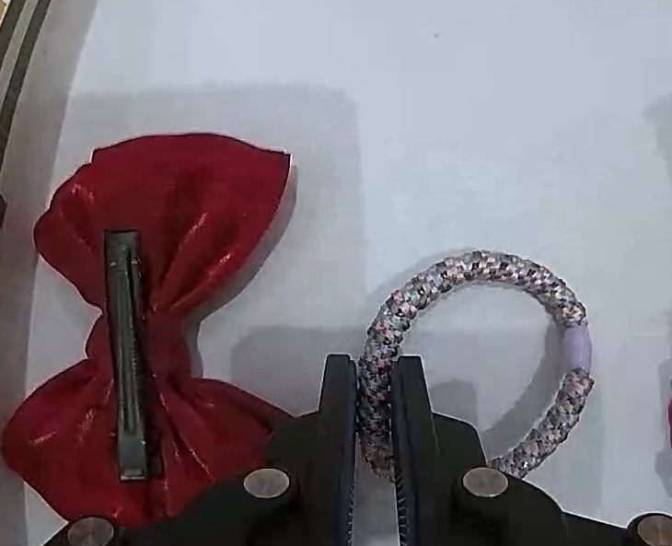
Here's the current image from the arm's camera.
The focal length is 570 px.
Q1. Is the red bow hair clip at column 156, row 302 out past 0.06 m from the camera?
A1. Yes

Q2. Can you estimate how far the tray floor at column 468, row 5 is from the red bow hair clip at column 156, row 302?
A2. 0.120 m

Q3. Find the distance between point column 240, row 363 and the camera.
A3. 0.135 m

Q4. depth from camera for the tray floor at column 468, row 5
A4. 0.151 m

